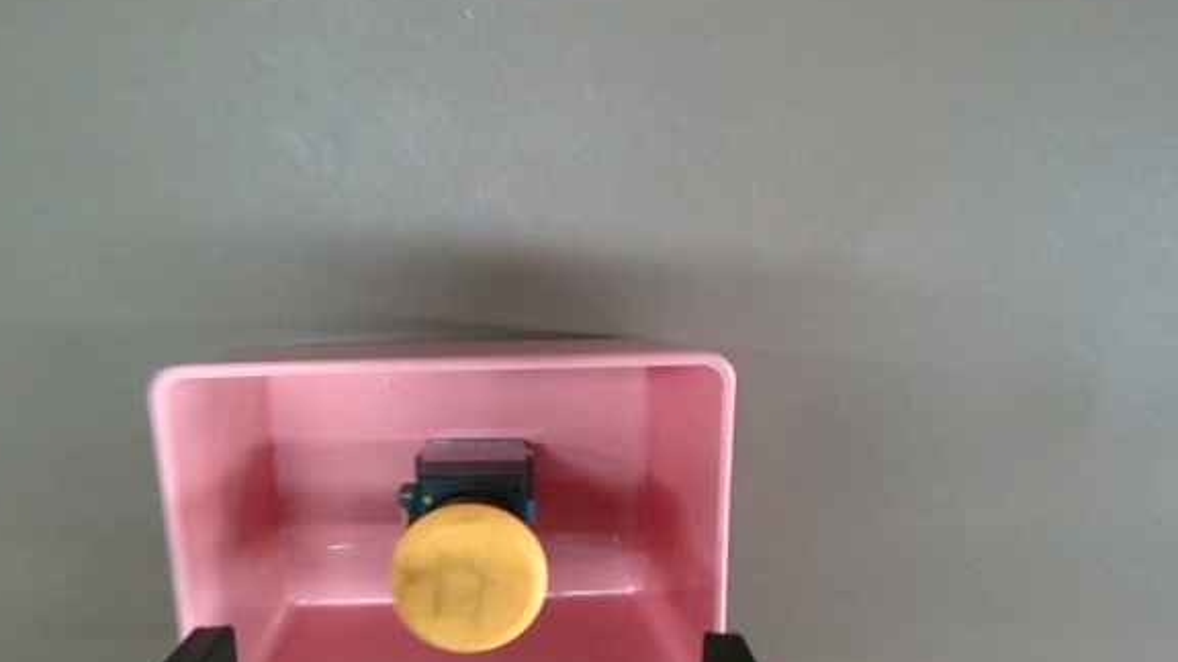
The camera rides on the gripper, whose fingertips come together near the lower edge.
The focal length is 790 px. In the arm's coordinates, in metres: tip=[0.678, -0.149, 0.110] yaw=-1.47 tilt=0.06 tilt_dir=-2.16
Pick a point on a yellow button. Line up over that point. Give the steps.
Yellow button: pixel (469, 575)
Where the gripper would land: (477, 591)
Error right in the picture ≈ -0.003 m
Error up in the picture ≈ 0.004 m
Picture right, in the arm's axes = (cos(yaw), sin(yaw)) = (cos(-1.47), sin(-1.47)) = (0.101, -0.995)
Picture up, in the arm's axes = (-sin(yaw), cos(yaw)) = (0.995, 0.101)
Move = error right × picture right + error up × picture up = -0.003 × (0.101, -0.995) + 0.004 × (0.995, 0.101) = (0.004, 0.003) m
Target = tip + move = (0.678, -0.149) + (0.004, 0.003) = (0.682, -0.146) m
Length of the move = √(0.004² + 0.003²) = 0.005 m
Lined up before moving (within 0.02 m)? 0.005 < 0.02, so yes
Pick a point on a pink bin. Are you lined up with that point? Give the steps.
Pink bin: pixel (197, 503)
Where the gripper would land: (477, 591)
Error right in the picture ≈ -0.073 m
Error up in the picture ≈ 0.017 m
Picture right, in the arm's axes = (cos(yaw), sin(yaw)) = (cos(-1.47), sin(-1.47)) = (0.101, -0.995)
Picture up, in the arm's axes = (-sin(yaw), cos(yaw)) = (0.995, 0.101)
Move = error right × picture right + error up × picture up = -0.073 × (0.101, -0.995) + 0.017 × (0.995, 0.101) = (0.010, 0.074) m
Target = tip + move = (0.678, -0.149) + (0.010, 0.074) = (0.688, -0.075) m
Length of the move = √(0.010² + 0.074²) = 0.075 m
Lined up (within 0.02 m)? 0.075 ≥ 0.02, so no
